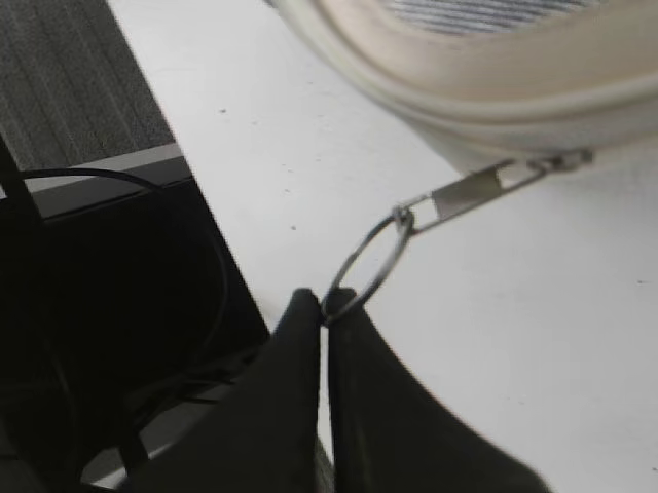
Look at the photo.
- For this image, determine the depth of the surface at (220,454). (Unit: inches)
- Roughly 2.4 in from the viewpoint.
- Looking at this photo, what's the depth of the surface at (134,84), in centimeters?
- Its depth is about 118.3 cm.
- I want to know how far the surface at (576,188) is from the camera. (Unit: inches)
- About 8.2 in.
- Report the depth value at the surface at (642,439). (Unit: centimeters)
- Approximately 20.9 cm.
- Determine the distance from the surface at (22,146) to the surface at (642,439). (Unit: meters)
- Around 1.477 m.
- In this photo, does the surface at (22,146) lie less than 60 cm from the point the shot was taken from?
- no
